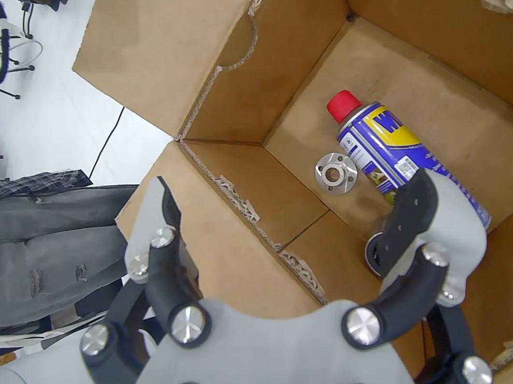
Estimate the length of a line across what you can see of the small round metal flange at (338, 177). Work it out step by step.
Actual size ≈ 5.6 cm
Edge pixels: (327, 154), (346, 192)
Size in the image = √((346 − 327)² + (192 − 154)²) = 42 px
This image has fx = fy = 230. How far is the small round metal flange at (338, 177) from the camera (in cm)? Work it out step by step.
Depth = focal length × actual size ÷ size in the image = 230 × 5.6 ÷ 42 = 30.7 cm
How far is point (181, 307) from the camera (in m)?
0.060
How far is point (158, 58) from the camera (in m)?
0.207
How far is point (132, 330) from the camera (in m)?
0.072
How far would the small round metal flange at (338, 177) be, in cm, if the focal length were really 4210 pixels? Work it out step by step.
Depth = focal length × actual size ÷ size in the image = 4210 × 5.6 ÷ 42 = 561.3 cm
